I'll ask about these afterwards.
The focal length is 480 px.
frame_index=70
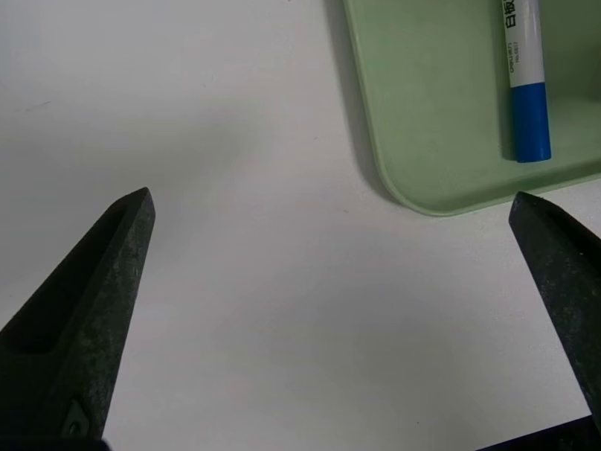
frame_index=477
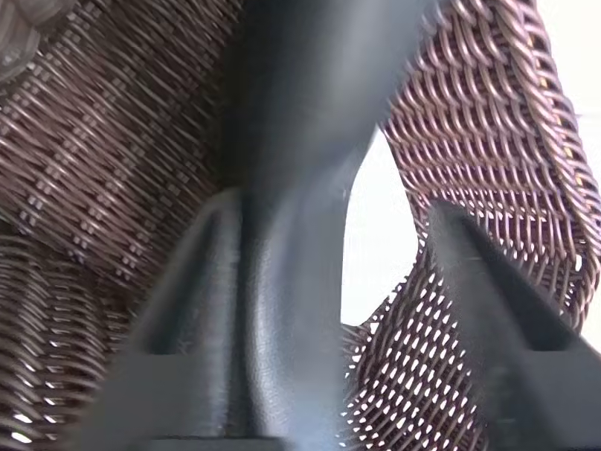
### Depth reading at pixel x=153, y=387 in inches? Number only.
3.4

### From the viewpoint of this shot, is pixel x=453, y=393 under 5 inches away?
No.

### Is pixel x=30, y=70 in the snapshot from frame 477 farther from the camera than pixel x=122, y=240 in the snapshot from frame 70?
Yes.

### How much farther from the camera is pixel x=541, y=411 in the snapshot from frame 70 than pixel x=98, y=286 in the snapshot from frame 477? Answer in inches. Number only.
3.6

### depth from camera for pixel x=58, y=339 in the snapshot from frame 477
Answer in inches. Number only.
5.6

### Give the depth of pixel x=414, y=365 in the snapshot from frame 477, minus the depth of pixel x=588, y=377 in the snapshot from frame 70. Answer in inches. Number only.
7.0

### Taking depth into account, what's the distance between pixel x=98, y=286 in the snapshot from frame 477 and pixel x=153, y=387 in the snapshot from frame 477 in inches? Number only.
4.4

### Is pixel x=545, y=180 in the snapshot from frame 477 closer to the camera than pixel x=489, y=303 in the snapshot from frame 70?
Yes.

